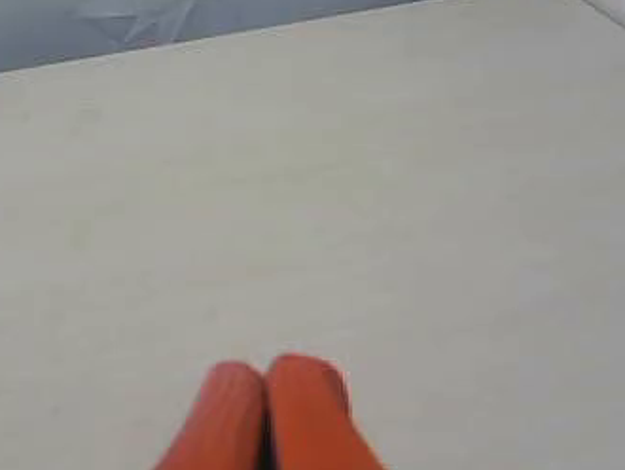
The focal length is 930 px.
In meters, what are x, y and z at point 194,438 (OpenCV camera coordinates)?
(-0.012, 0.020, 0.095)

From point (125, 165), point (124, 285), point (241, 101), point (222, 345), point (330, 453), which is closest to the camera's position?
point (330, 453)

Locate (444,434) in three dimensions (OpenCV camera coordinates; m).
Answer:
(0.049, 0.075, 0.358)

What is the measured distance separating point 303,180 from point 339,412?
413 mm

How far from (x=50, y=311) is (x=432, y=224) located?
0.622 feet

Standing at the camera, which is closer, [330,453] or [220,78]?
[330,453]

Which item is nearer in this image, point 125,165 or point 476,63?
point 125,165

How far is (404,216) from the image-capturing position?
475 mm

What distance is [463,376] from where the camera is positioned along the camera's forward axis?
1.253 feet

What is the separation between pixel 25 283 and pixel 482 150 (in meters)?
0.25

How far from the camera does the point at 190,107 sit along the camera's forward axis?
0.59 m

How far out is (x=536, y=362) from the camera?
0.39 m

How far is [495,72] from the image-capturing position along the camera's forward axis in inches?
23.51

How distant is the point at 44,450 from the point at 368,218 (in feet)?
0.64

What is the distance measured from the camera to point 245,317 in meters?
0.42

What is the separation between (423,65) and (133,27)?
0.25 metres

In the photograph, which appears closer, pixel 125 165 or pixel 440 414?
pixel 440 414

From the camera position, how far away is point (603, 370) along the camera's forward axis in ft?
1.25

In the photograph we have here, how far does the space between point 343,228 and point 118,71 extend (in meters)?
0.26

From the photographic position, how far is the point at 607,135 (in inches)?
20.66

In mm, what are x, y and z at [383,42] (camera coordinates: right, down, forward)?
(50, -135, 649)

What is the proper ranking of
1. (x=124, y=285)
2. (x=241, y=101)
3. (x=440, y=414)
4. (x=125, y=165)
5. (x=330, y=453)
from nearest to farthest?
(x=330, y=453), (x=440, y=414), (x=124, y=285), (x=125, y=165), (x=241, y=101)

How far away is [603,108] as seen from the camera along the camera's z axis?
1.800 feet
